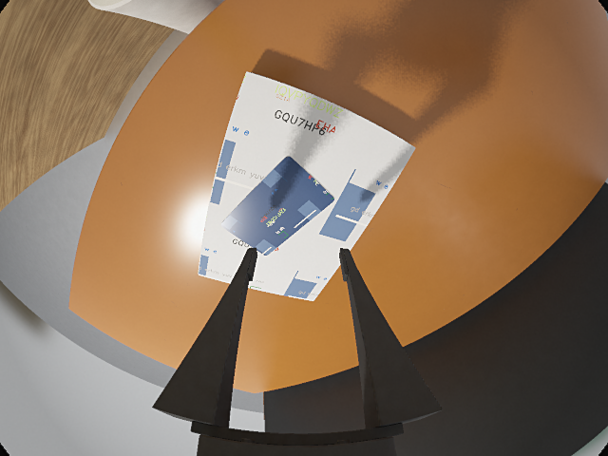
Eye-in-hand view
Query: What's the depth of the point at (154, 133) in this frame in centimeters? Just the number.
Result: 16
Query: Which lies at a shorter distance from the camera: the point at (323, 110) or the card at (277, 207)?
Result: point at (323, 110)
Query: quick check: the book at (326, 155) or the point at (446, 294) closer to cam?
Result: book at (326, 155)
Query: From the camera, how far is the point at (402, 266) in centimeters? Just the number.
Result: 28
Query: Which has more distance from the camera: the point at (159, 186) or the point at (156, 96)?
Result: point at (159, 186)
Query: distance camera the point at (473, 174)
(Unit: centimeters) Just the number.
Result: 20
